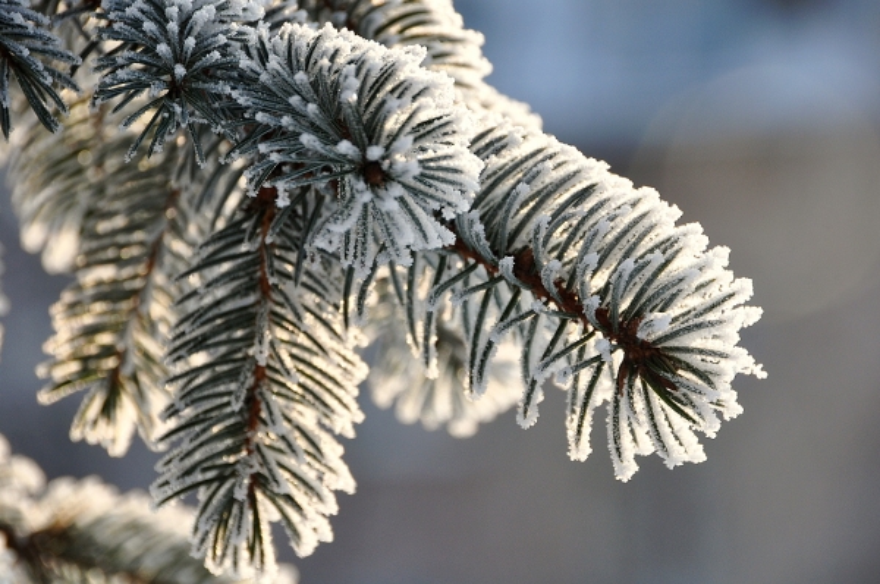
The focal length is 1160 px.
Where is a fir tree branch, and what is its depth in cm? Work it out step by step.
Position in the image: (258, 392)
Opposite edges: (253, 568), (267, 190)
Span in pixels = √((267 − 253)² + (568 − 190)²) = 378 px
Real span ≈ 8.5 cm
Depth = focal length × real span / span in pixels = 1160 × 8.5 / 378 = 26.1 cm
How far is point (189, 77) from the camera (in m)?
0.223
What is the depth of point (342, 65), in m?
0.215
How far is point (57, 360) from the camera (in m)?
0.312
